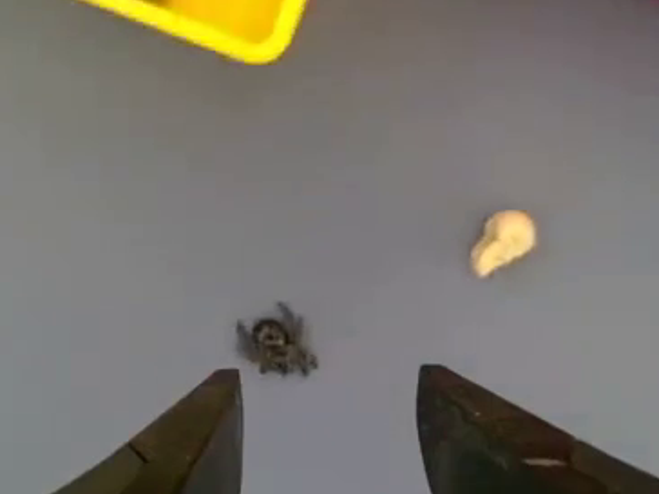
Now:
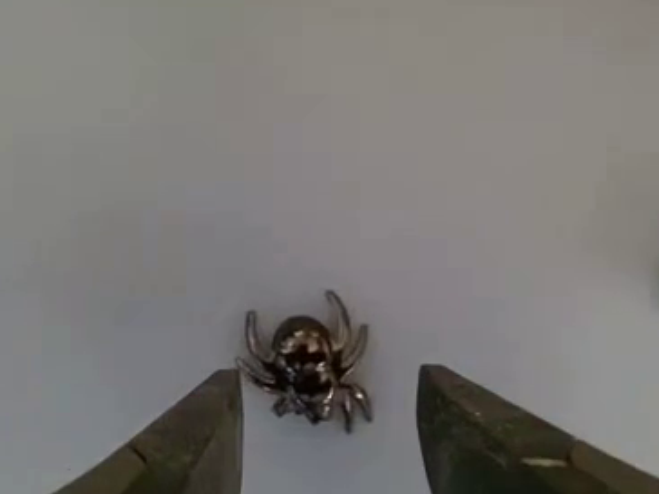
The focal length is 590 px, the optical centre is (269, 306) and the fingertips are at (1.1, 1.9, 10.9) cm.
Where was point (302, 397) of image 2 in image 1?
[273, 359]
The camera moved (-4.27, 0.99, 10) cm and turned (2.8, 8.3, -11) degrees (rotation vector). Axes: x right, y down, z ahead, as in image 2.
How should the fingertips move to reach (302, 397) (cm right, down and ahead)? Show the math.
Same point in image 1: (273, 359)
Lens distortion: small
With the camera's turn undone = (273, 359) rotated by (-2.8, -8.3, 11) degrees = (174, 380)
Disparity in x = 174 − 302 = -128 px
Pixels from centre = 174 − 269 = -95 px
Depth = (focal length × move right − pixels from centre × move ahead) / disparity = (590 × (-4.27) − (-95) × 10) / (-128) = (-2519.3 − (-950)) / (-128) = -1569.3 / (-128) = 12.3 cm
Right of the camera = (x − centre x) × depth / focal length = (302 − 269) × 12.3 / 590 = 0.7 cm
Down from the camera = (y − centre y) × depth / focal length = (397 − 306) × 12.3 / 590 = 1.9 cm
Offset = (right, down, depth) − fingertips = (0.7, 1.9, 12.3) − (1.1, 1.9, 10.9) = (-0.4, 0.0, 1.4) cm
Between the fingers? maybe
